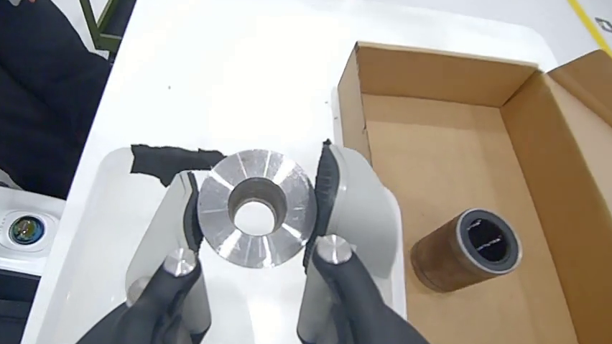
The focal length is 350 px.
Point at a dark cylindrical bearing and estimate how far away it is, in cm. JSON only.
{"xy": [448, 263], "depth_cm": 25.8}
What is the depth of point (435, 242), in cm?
27.1
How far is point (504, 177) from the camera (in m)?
0.359
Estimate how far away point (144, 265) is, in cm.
9.1
